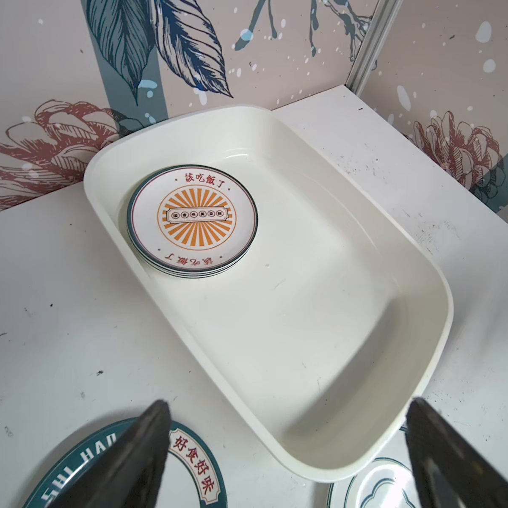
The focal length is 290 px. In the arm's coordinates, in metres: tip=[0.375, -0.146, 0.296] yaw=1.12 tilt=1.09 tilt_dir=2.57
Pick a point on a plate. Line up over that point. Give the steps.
Plate: at (192, 485)
Spot straight below the gripper: (227, 449)
Gap right in the picture ≈ -0.033 m
Gap up in the picture ≈ -0.029 m
Picture right, in the arm's axes = (cos(yaw), sin(yaw)) = (cos(1.12), sin(1.12)) = (0.436, 0.900)
Picture up, in the arm's axes = (-sin(yaw), cos(yaw)) = (-0.900, 0.436)
Move = gap right * picture right + gap up * picture up = -0.033 * (0.436, 0.900) + (-0.029) * (-0.900, 0.436) = (0.012, -0.042) m
Goal = tip + move = (0.375, -0.146) + (0.012, -0.042) = (0.387, -0.188) m
Length of the move = sqrt(0.012^2 + (-0.042)^2) = 0.044 m
Lined up before moving (within 0.02 m)? 0.044 >= 0.02, so no
